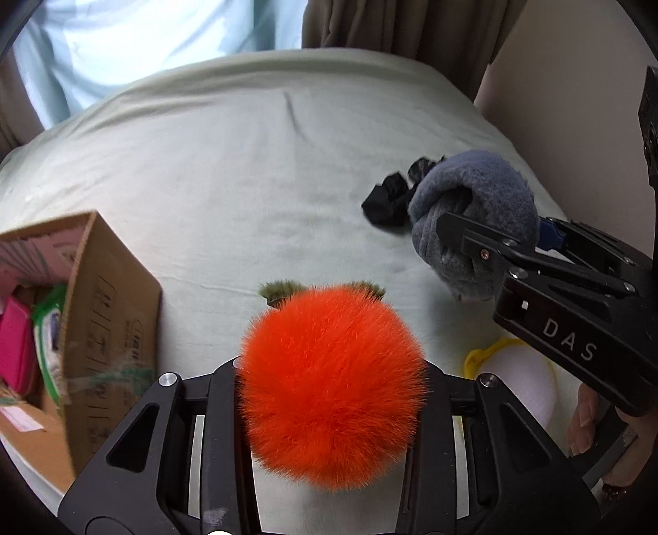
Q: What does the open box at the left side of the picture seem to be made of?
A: It seems to be made of brown cardboard.
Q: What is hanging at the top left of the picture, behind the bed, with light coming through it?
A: A light blue curtain
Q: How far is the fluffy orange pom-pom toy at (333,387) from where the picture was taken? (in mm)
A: From the lens, the fluffy orange pom-pom toy at (333,387) is about 49 millimeters away.
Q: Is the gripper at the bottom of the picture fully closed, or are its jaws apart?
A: Its jaws are apart, with a fluffy orange ball between them.
